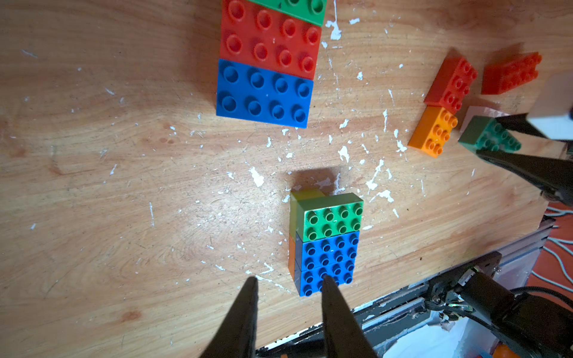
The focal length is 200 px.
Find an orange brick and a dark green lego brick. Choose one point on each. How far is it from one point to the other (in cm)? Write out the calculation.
Orange brick: pixel (430, 136), depth ≈ 22.8 cm
Dark green lego brick: pixel (329, 217), depth ≈ 18.5 cm
Gap across the image ≈ 14.6 cm
Depth gap = 22.8 - 18.5 = 4.3 cm
Straight-line distance = √(gap across the image² + depth gap²) = √(14.6² + 4.3²) = 15.2 cm
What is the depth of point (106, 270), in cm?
17.3
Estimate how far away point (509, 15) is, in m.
0.236
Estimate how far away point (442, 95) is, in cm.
21.7
